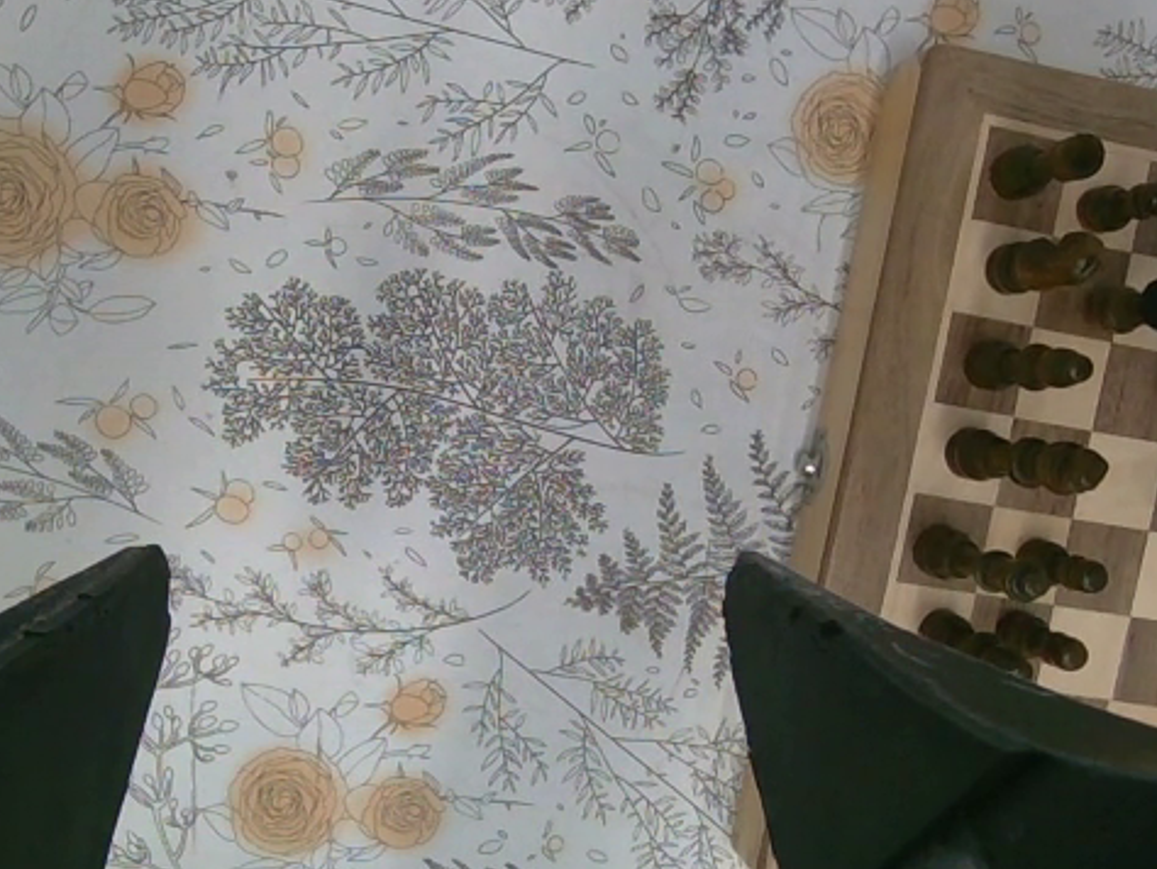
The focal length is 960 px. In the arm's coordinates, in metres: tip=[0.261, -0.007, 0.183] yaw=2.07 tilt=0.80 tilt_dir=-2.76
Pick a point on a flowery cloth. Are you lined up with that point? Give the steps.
Flowery cloth: pixel (342, 225)
Where the gripper would land if it went straight down: (382, 464)
Error right in the image: about -0.013 m
Error up in the image: about 0.079 m
Image right, in the arm's axes = (cos(yaw), sin(yaw)) = (cos(2.07), sin(2.07)) = (-0.479, 0.878)
Image up, in the arm's axes = (-sin(yaw), cos(yaw)) = (-0.878, -0.479)
Move = error right * image right + error up * image up = -0.013 * (-0.479, 0.878) + 0.079 * (-0.878, -0.479) = (-0.063, -0.049) m
Goal = tip + move = (0.261, -0.007) + (-0.063, -0.049) = (0.198, -0.056) m
Distance to move = sqrt((-0.063)^2 + (-0.049)^2) = 0.080 m
Lined up (within 0.02 m)? 0.080 >= 0.02, so no
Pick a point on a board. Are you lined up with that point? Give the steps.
Board: pixel (1150, 408)
Where the gripper would land if it went straight down: (382, 464)
Error right in the image: about 0.263 m
Error up in the image: about 0.022 m
Image right, in the arm's axes = (cos(yaw), sin(yaw)) = (cos(2.07), sin(2.07)) = (-0.479, 0.878)
Image up, in the arm's axes = (-sin(yaw), cos(yaw)) = (-0.878, -0.479)
Move = error right * image right + error up * image up = 0.263 * (-0.479, 0.878) + 0.022 * (-0.878, -0.479) = (-0.145, 0.220) m
Goal = tip + move = (0.261, -0.007) + (-0.145, 0.220) = (0.116, 0.213) m
Distance to move = sqrt((-0.145)^2 + 0.220^2) = 0.263 m
Lined up (within 0.02 m)? 0.263 >= 0.02, so no
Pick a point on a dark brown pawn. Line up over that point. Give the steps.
Dark brown pawn: pixel (1109, 208)
Where the gripper would land if it went straight down: (382, 464)
Error right in the image: about 0.233 m
Error up in the image: about 0.087 m
Image right, in the arm's axes = (cos(yaw), sin(yaw)) = (cos(2.07), sin(2.07)) = (-0.479, 0.878)
Image up, in the arm's axes = (-sin(yaw), cos(yaw)) = (-0.878, -0.479)
Move = error right * image right + error up * image up = 0.233 * (-0.479, 0.878) + 0.087 * (-0.878, -0.479) = (-0.188, 0.163) m
Goal = tip + move = (0.261, -0.007) + (-0.188, 0.163) = (0.073, 0.156) m
Distance to move = sqrt((-0.188)^2 + 0.163^2) = 0.249 m
Lined up to begin with (within 0.02 m)? 0.249 >= 0.02, so no
